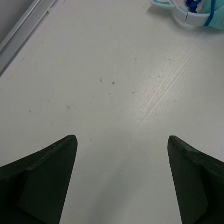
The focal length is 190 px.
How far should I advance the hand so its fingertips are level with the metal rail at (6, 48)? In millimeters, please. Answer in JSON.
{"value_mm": 306}
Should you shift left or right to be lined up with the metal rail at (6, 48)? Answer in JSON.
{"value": "left"}
